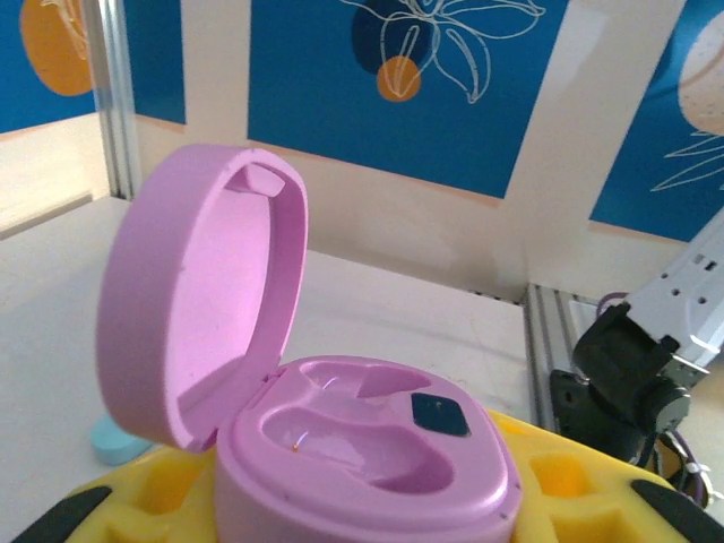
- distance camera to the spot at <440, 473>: 6.0 cm.
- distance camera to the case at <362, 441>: 6.5 cm.
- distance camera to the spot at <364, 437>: 6.5 cm.
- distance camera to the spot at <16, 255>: 57.0 cm.
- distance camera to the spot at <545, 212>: 65.3 cm.
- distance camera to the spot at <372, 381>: 9.0 cm.
